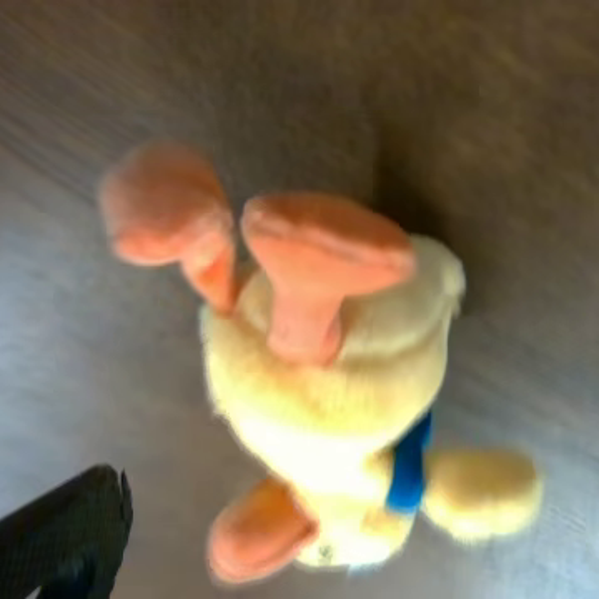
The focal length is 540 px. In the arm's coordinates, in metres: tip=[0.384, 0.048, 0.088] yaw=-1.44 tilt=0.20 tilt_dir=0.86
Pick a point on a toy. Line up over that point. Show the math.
Toy: at (326, 321)
Going straight down, the gripper lands at: (394, 387)
Offset right in the picture ≈ -0.014 m
Offset up in the picture ≈ 0.021 m
Picture right, in the arm's axes = (cos(yaw), sin(yaw)) = (cos(-1.44), sin(-1.44)) = (0.130, -0.991)
Picture up, in the arm's axes = (-sin(yaw), cos(yaw)) = (0.991, 0.130)
Move = offset right × picture right + offset up × picture up = -0.014 × (0.130, -0.991) + 0.021 × (0.991, 0.130) = (0.019, 0.017) m
Target = tip + move = (0.384, 0.048) + (0.019, 0.017) = (0.403, 0.065) m
Distance to move = √(0.019² + 0.017²) = 0.025 m
Lined up to begin with (within 0.02 m)? 0.025 ≥ 0.02, so no
